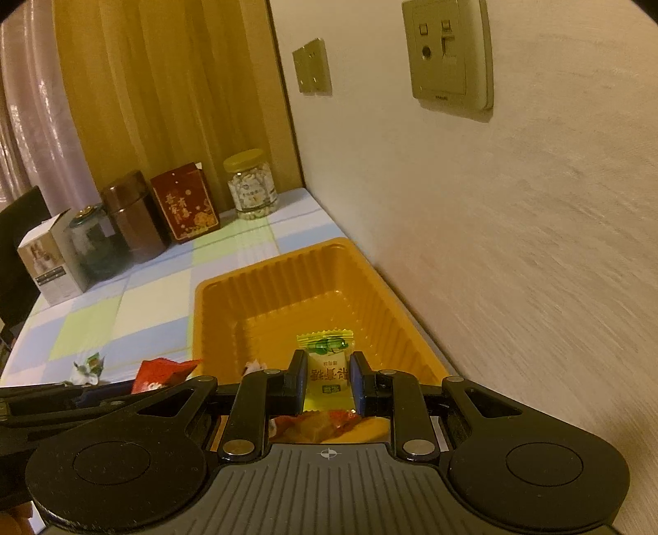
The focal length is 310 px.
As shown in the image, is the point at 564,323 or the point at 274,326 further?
the point at 274,326

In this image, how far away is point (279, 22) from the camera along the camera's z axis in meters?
0.469

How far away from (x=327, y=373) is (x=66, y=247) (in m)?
0.730

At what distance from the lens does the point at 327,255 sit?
41.0 centimetres

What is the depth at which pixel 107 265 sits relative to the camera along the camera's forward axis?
58.1 cm

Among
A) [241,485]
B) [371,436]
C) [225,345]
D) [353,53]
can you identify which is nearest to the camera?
[241,485]

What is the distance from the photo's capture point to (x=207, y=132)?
60.7 centimetres

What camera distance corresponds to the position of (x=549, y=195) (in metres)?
0.132

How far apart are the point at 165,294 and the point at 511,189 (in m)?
0.541

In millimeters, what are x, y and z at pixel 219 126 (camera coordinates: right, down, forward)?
(-248, -363, 610)

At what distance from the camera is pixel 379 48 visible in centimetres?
22.3

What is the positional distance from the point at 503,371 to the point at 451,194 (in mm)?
152

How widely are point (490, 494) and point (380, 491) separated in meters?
0.020

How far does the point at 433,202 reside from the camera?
0.254m

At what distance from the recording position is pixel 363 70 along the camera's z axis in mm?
270

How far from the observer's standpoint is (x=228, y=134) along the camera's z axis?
0.627m

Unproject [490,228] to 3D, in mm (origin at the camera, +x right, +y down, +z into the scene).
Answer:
(114, -40, 193)

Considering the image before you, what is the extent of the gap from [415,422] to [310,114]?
0.570 metres

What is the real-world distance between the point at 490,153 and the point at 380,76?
0.154 meters

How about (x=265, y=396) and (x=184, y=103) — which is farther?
(x=184, y=103)

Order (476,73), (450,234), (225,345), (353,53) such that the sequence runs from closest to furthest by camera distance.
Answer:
(476,73) → (450,234) → (353,53) → (225,345)

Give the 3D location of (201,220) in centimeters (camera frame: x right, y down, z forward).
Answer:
(-27.9, -14.2, 63.0)

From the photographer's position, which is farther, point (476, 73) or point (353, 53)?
point (353, 53)
